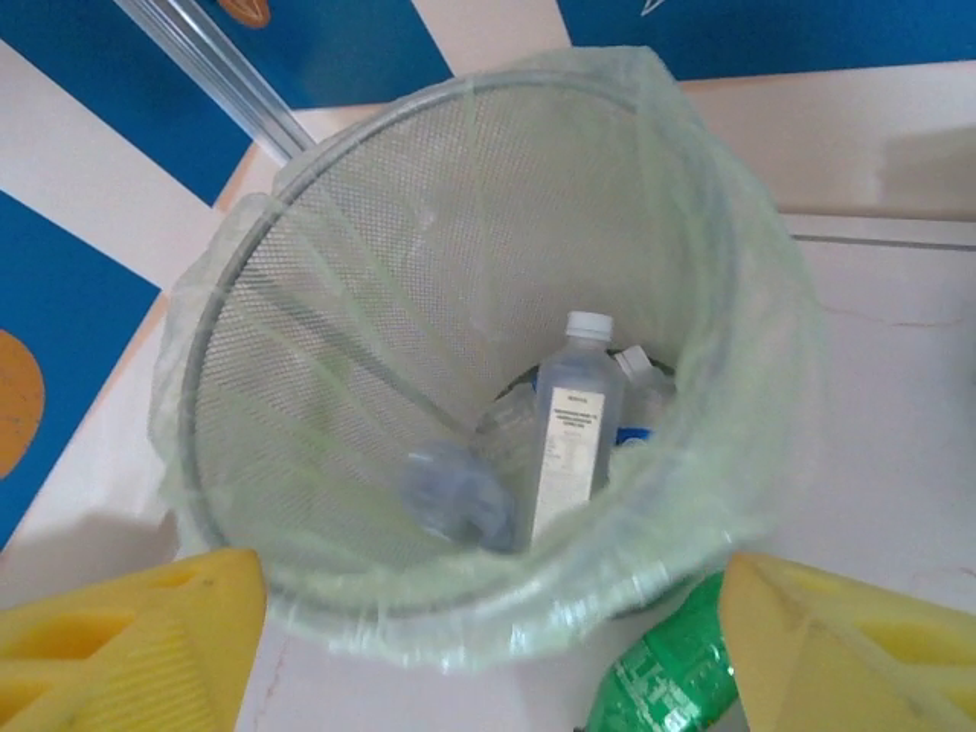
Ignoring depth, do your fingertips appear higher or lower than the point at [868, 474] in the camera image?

lower

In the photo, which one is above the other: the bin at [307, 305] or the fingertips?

the bin at [307, 305]

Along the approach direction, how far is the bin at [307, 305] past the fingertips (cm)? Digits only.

26.6

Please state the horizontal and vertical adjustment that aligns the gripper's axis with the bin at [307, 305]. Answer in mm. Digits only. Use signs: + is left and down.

110, 56

